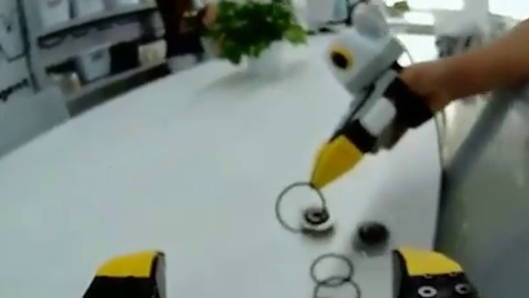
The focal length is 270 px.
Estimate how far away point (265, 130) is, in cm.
57.3
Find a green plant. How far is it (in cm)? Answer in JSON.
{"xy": [244, 29], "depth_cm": 86.3}
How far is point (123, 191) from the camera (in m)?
0.419
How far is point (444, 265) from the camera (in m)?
0.079
